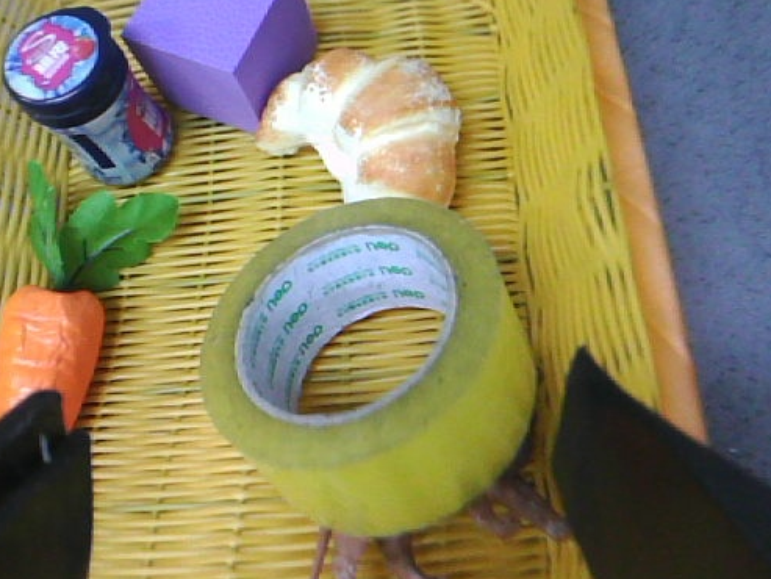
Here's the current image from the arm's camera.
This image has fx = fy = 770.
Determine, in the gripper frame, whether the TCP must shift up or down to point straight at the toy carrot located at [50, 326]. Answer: Down.
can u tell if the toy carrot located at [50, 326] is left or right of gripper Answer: Left.
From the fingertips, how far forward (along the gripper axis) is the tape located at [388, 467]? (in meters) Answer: 0.092 m.
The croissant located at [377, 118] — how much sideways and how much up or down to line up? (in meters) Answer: Right by 0.027 m, up by 0.002 m.
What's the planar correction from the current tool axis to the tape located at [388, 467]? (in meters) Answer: Right by 0.022 m, down by 0.075 m.
